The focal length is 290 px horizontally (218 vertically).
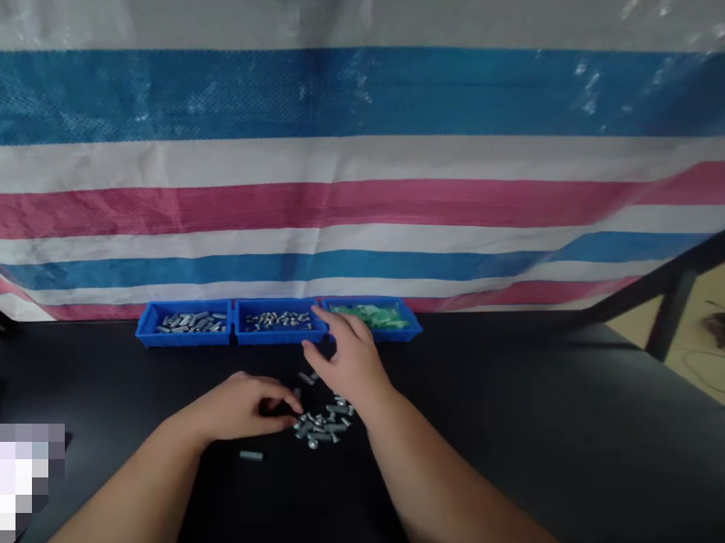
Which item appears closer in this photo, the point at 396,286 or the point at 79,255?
the point at 79,255

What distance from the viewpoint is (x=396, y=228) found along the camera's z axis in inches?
16.89

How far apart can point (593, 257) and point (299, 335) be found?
572 mm

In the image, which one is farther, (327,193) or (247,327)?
(247,327)

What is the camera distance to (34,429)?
0.220m

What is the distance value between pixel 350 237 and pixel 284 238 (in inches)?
3.59

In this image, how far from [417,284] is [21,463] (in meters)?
0.649

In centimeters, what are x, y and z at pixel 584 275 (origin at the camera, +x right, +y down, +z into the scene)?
(39.4, 1.7, 73.1)

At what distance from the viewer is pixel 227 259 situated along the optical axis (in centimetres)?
37.7

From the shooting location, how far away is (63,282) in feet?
1.008

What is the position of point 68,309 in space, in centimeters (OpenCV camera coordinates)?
(-50.0, 8.3, 35.8)

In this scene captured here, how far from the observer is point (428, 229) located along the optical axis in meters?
0.445

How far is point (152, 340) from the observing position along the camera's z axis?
361 mm

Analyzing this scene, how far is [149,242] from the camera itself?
0.995ft

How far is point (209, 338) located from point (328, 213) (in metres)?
0.307

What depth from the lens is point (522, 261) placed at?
0.566 metres

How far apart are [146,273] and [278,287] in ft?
0.700

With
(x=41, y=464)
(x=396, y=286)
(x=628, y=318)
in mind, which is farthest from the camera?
(x=628, y=318)

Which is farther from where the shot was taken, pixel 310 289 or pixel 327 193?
pixel 310 289

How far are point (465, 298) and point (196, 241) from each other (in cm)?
52.2

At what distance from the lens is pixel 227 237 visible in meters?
0.344

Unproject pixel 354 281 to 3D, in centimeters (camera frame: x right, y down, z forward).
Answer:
(-1.4, 2.3, 50.7)

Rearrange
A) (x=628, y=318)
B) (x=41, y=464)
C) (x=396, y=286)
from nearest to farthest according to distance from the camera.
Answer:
(x=41, y=464)
(x=396, y=286)
(x=628, y=318)
